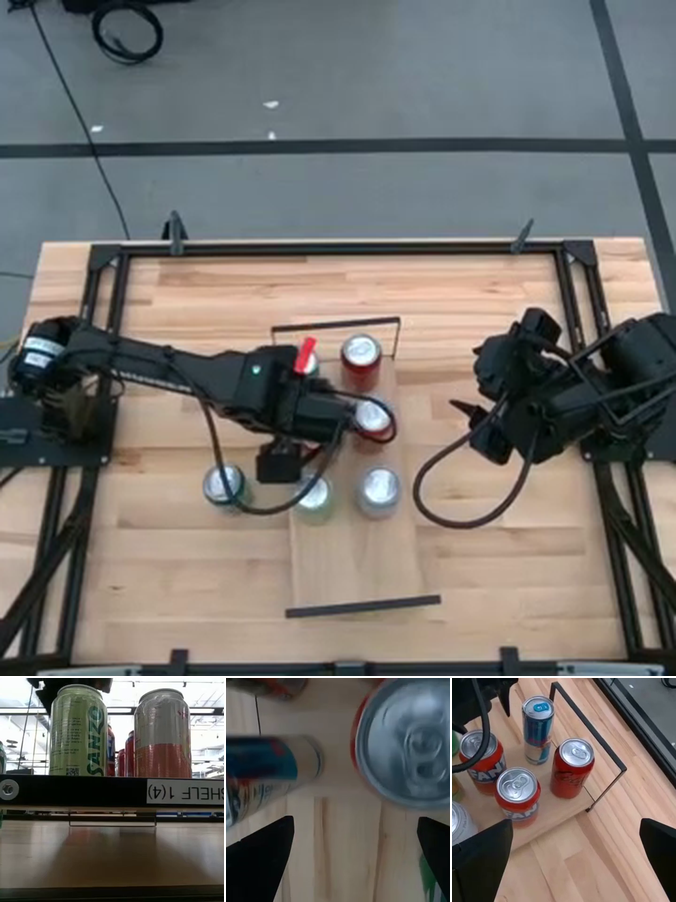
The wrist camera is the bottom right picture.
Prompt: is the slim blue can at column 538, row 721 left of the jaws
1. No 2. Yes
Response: 2

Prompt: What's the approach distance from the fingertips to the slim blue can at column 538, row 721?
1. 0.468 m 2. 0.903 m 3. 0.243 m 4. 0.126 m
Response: 3

